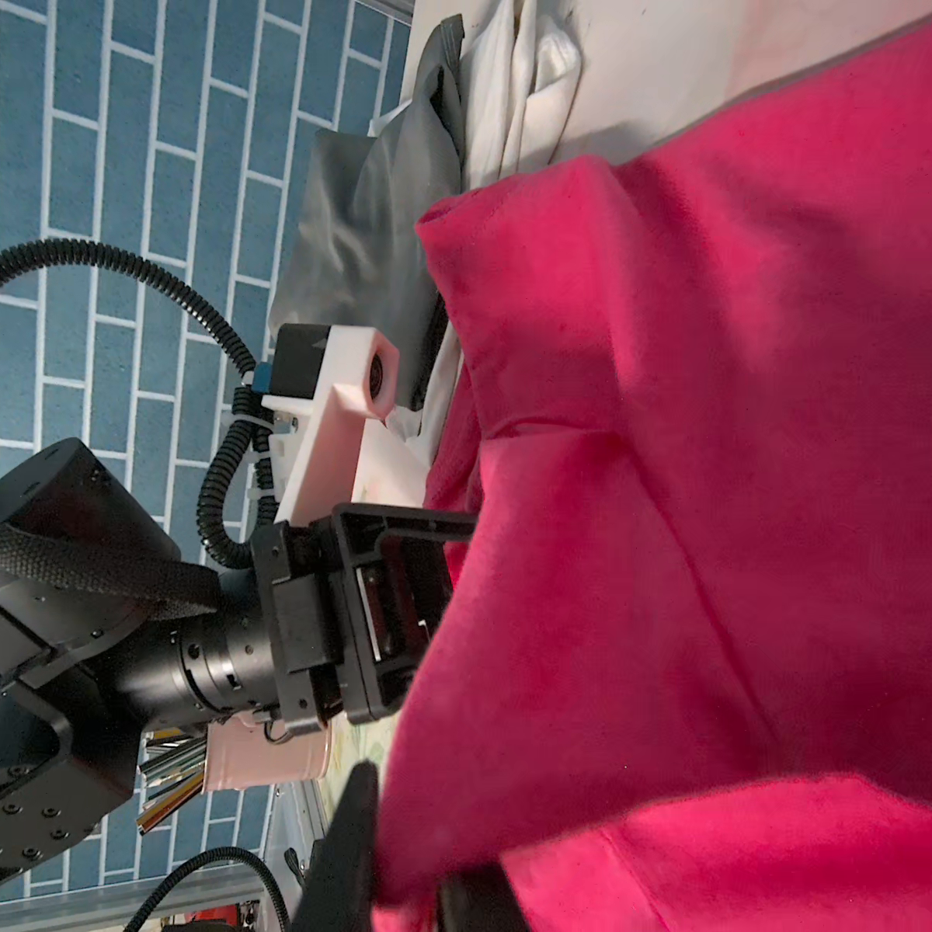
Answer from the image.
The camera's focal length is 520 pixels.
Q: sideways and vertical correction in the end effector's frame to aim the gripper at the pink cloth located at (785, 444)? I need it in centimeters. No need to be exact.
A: 9 cm right, then 4 cm up
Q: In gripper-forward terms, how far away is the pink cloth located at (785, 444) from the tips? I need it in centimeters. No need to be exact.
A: roughly 5 cm
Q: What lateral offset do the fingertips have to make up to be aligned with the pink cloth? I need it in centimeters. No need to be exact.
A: 9 cm right
